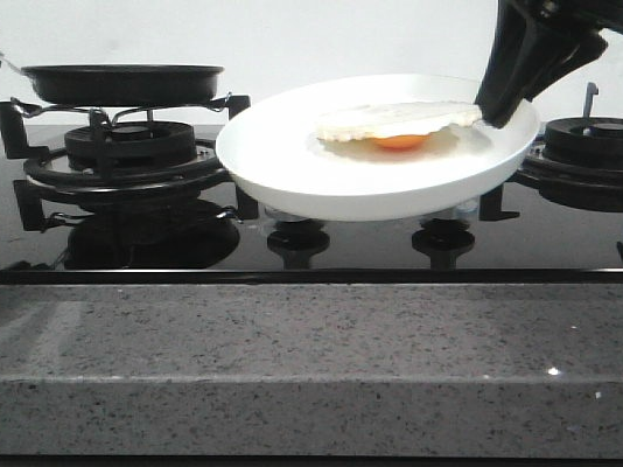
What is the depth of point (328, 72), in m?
0.764
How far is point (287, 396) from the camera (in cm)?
23.6
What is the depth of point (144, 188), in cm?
46.2
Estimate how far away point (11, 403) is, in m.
0.239
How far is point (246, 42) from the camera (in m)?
0.752
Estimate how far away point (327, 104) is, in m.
0.408
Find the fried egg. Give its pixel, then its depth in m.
(393, 125), 0.304 m
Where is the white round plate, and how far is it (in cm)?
(268, 138), 37.6 cm
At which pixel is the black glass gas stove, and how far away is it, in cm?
(611, 199), 44.4 cm
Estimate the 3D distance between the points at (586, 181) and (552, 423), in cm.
27.6
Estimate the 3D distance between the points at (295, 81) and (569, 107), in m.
0.371
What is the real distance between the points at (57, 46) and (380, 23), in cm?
42.9
